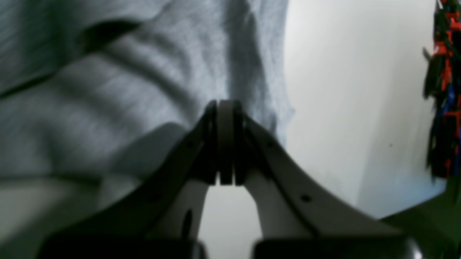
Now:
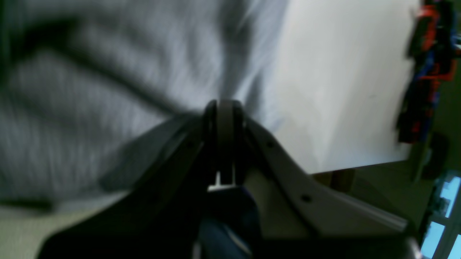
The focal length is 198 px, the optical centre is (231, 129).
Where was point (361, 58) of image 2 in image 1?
[371, 113]
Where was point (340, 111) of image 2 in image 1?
[354, 167]
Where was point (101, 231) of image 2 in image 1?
on the gripper
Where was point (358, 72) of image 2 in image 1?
[369, 126]
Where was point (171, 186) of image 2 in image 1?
on the gripper
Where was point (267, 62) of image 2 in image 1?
hidden
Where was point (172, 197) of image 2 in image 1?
on the gripper
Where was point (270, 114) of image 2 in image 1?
hidden
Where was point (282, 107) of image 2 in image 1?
hidden
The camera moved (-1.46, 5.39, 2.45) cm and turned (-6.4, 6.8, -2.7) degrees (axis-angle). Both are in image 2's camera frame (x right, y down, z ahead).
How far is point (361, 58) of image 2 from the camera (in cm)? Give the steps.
In image 1: (371, 113)
Lens distortion: small
With the camera's turn undone = (371, 113) rotated by (6.4, -6.8, 2.7) degrees = (341, 98)
Shift in y = 98 - 58 = 40 px
Pixels from centre = 98 - 129 = -31 px
Depth = (focal length · move down - pixels from centre · move ahead) / shift = (198 · 5.39 - (-31) · 2.45) / 40 = (1067.22 - (-75.95)) / 40 = 1143.17 / 40 = 28.6 cm
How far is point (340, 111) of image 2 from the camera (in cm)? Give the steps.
In image 1: (354, 167)
Lens distortion: small
With the camera's turn undone = (354, 167) rotated by (6.4, -6.8, 2.7) degrees = (321, 148)
Shift in y = 148 - 111 = 37 px
Pixels from centre = 148 - 129 = 19 px
Depth = (focal length · move down - pixels from centre · move ahead) / shift = (198 · 5.39 - 19 · 2.45) / 37 = (1067.22 - 46.55) / 37 = 1020.67 / 37 = 27.6 cm
